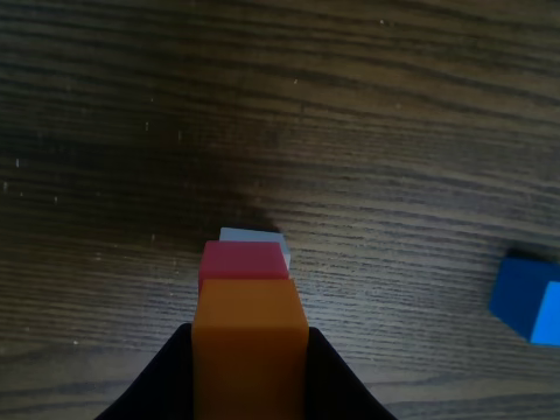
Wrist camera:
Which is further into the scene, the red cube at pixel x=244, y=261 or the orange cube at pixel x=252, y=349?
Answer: It would be the red cube.
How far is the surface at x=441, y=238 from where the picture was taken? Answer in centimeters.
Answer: I'd say 16.8 centimeters.
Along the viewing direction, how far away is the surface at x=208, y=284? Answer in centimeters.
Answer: It's roughly 9.8 centimeters from the lens.
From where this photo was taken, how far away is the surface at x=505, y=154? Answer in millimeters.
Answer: I'd estimate 164 millimeters.
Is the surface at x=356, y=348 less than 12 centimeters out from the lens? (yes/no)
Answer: No.
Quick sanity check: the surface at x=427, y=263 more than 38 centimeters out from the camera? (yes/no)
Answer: No.
